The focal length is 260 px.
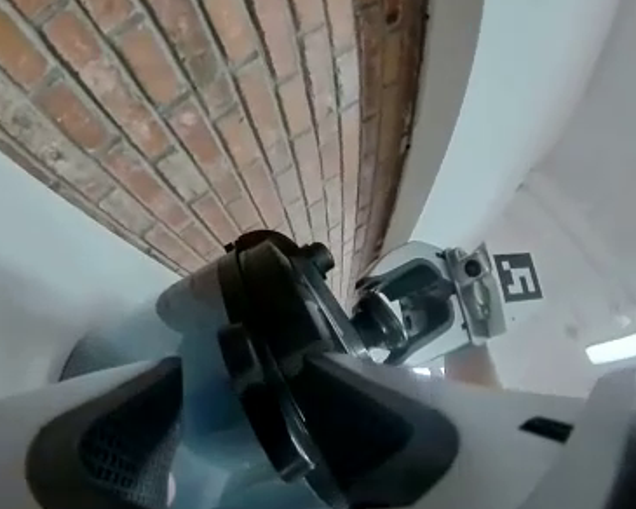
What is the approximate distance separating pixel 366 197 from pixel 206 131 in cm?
58.6

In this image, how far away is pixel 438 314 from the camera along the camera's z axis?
0.291m

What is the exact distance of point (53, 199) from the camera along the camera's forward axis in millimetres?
230

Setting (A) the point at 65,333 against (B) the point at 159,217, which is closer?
(A) the point at 65,333

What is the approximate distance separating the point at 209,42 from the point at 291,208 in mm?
427

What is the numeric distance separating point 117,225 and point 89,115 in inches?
8.26

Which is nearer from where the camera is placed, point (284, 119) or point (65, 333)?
point (65, 333)

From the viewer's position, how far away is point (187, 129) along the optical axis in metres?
0.324

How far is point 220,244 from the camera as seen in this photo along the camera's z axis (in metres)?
0.590

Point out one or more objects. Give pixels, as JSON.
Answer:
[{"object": "side handle", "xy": [246, 358]}]

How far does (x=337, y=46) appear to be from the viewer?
364 mm

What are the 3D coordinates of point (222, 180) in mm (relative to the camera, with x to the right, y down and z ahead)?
(-169, -135, 441)

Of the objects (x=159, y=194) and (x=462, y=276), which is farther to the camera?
(x=159, y=194)

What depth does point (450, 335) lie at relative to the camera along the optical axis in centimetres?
28.3

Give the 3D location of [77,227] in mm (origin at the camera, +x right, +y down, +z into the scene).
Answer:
(-331, -32, 268)

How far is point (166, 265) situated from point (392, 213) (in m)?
0.789

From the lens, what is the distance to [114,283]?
0.309m

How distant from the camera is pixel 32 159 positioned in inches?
7.78
